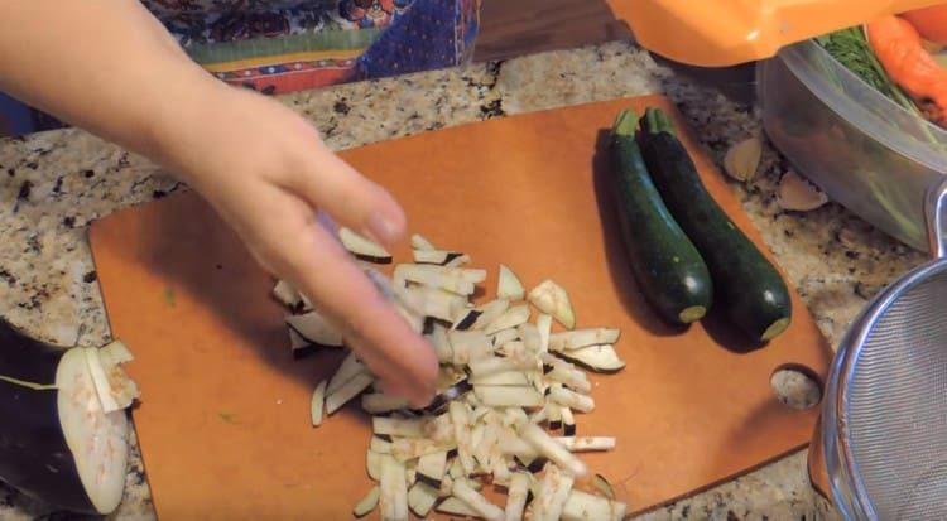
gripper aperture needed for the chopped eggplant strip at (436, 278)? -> 0.010 m
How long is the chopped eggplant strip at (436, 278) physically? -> 0.050 m
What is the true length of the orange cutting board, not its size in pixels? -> 0.421 m
